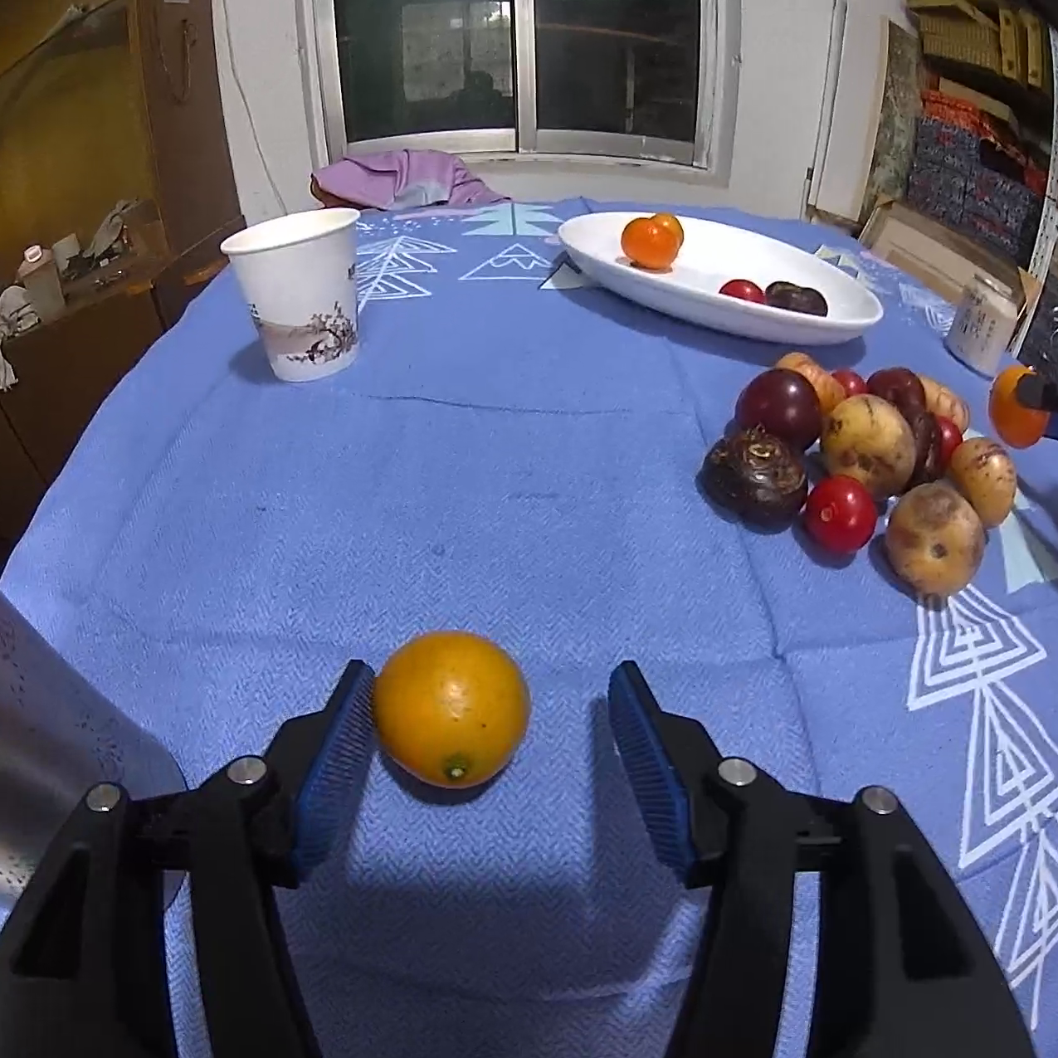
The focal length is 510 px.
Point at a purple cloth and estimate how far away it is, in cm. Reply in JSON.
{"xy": [401, 179], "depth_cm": 88.0}
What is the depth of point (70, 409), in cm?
83.9
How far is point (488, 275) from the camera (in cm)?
34.7
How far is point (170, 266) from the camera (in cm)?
75.1
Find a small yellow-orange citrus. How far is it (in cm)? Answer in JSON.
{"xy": [452, 708], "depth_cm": 9.2}
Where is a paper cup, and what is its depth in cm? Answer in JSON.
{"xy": [301, 291], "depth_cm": 21.3}
